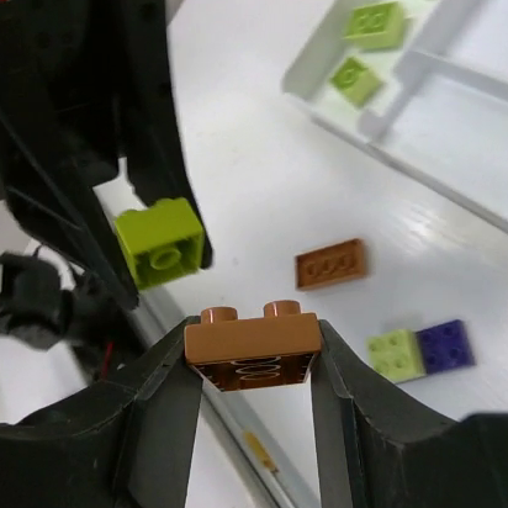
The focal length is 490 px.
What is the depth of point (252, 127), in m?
0.531
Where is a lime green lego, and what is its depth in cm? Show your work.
Location: (162, 238)
Endpoints: (123, 254), (203, 228)
Apparent size = √((203 − 123)² + (254 − 228)²) = 84 px
True size ≈ 3.4 cm
Distance = focal length × true size ÷ apparent size = 490 × 3.4 ÷ 84 = 19.8 cm
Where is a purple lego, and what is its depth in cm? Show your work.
Location: (444, 347)
Endpoints: (421, 353), (467, 341)
Apparent size = √((467 − 421)² + (353 − 341)²) = 48 px
True size ≈ 3.2 cm
Distance = focal length × true size ÷ apparent size = 490 × 3.2 ÷ 48 = 32.7 cm
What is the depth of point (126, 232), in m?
0.197
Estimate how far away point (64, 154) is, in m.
0.195
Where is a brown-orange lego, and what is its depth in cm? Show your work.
Location: (269, 350)
Endpoints: (185, 352), (320, 339)
Apparent size = √((320 − 185)² + (352 − 339)²) = 136 px
True size ≈ 3.3 cm
Distance = focal length × true size ÷ apparent size = 490 × 3.3 ÷ 136 = 11.9 cm
